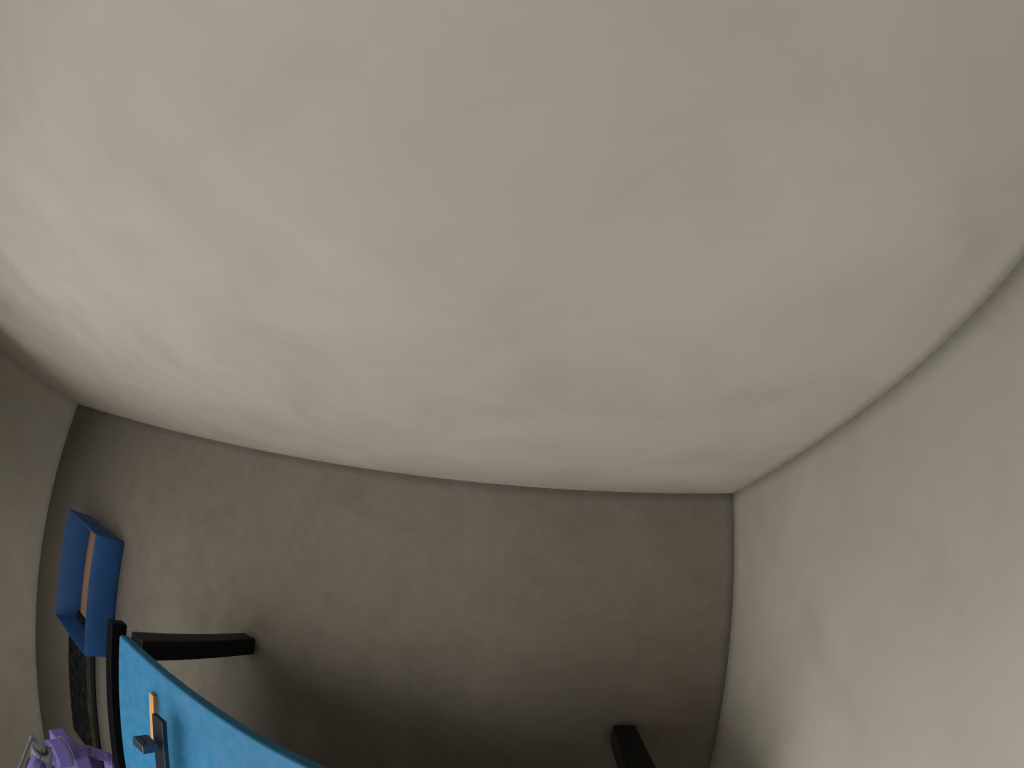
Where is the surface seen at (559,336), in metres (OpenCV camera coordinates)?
(0.072, -0.072, 0.594)

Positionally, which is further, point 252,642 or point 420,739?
point 252,642

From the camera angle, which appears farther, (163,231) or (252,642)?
(252,642)

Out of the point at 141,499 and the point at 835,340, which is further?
the point at 141,499

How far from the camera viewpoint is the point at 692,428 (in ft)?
2.816

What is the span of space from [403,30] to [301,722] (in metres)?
2.230

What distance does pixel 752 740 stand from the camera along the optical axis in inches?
28.77

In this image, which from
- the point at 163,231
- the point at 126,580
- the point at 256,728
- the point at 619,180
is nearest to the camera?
the point at 619,180

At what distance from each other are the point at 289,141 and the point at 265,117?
40mm

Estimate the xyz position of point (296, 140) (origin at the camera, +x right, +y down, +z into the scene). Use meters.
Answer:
(-0.223, -0.252, 0.310)

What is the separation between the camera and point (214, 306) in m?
0.601

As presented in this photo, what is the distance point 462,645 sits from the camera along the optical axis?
130.3cm

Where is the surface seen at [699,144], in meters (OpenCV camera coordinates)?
(0.169, -0.216, 0.282)

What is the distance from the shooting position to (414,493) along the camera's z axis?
162.2 cm

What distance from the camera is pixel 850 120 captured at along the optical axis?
0.665 ft

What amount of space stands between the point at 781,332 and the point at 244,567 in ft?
7.439

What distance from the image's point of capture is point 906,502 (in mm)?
477

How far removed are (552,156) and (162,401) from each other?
6.490 ft

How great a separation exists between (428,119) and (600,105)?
0.153 metres

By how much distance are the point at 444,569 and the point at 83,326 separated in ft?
5.422

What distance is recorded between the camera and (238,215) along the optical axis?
0.401 meters

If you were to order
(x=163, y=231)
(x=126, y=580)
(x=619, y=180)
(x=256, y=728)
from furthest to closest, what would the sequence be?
(x=126, y=580) > (x=256, y=728) > (x=163, y=231) > (x=619, y=180)

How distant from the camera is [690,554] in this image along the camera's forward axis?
1358 millimetres
